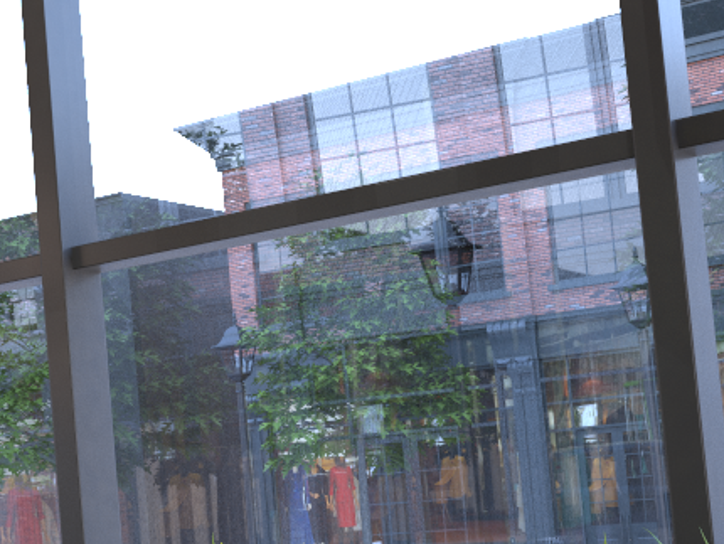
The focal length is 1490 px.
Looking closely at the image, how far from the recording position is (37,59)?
5096mm

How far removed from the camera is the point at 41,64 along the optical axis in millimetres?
5085

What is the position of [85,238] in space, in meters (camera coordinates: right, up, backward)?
(-0.95, 0.12, -5.10)

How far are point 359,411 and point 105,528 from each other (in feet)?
50.9

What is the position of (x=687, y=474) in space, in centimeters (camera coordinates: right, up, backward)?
(83, -52, -391)

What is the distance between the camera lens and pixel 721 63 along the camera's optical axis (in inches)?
847

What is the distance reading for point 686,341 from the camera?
12.9ft

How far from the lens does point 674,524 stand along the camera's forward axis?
3.91 m

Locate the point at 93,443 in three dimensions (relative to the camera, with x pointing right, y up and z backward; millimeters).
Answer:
(-907, -579, -4971)

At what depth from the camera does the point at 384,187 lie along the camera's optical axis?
4.46m

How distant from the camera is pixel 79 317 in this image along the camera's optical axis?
197 inches

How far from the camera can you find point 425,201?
14.5ft

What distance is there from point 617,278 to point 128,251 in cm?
1766

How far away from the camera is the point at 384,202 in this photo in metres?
4.45
